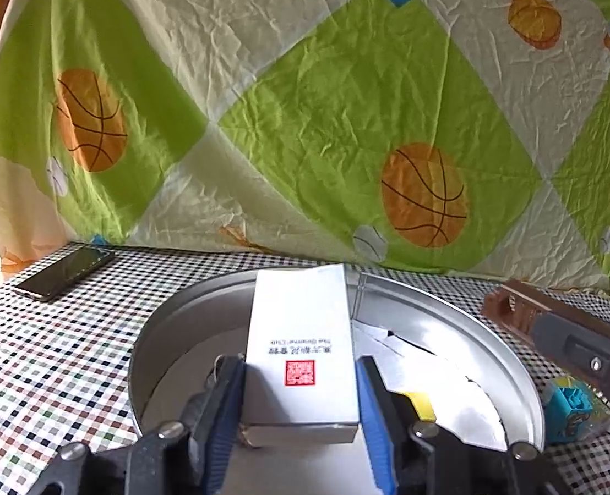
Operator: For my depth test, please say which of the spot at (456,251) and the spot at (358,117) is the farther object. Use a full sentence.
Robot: Looking at the spot at (456,251) and the spot at (358,117), the one further back is the spot at (456,251).
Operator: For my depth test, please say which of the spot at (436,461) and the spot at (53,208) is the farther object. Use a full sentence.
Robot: Looking at the spot at (436,461) and the spot at (53,208), the one further back is the spot at (53,208).
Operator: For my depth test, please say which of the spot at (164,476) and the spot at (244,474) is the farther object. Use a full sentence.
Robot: Looking at the spot at (164,476) and the spot at (244,474), the one further back is the spot at (244,474).
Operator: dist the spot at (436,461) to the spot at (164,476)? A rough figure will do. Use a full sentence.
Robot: The actual distance between the spot at (436,461) and the spot at (164,476) is close to 6 centimetres.
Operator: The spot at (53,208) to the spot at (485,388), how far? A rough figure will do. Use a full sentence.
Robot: The straight-line distance between the spot at (53,208) and the spot at (485,388) is 64 centimetres.
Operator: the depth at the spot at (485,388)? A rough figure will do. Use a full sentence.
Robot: In camera coordinates, the spot at (485,388) has a depth of 23 centimetres.
